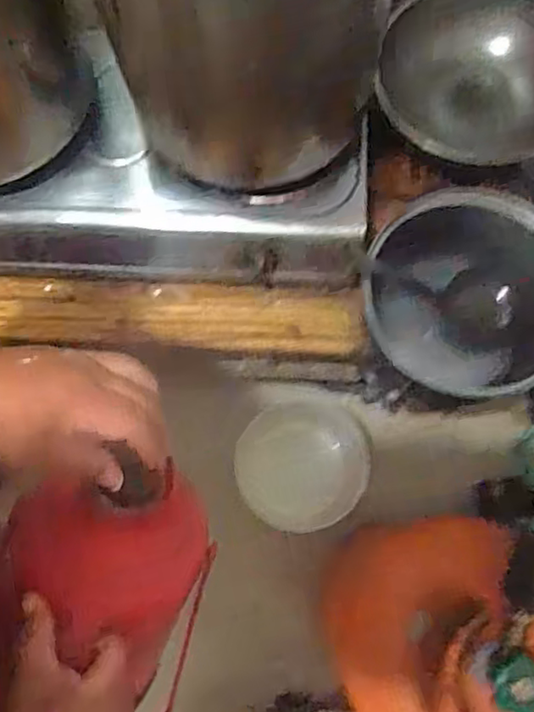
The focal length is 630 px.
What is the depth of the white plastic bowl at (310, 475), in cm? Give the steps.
Edge pixels: (234, 468), (371, 468)
Actual span ≈ 26.6 cm
Span in pixels = 371 − 234 = 137 px
Distance = focal length × actual span / span in pixels = 630 × 26.6 / 137 = 122.3 cm
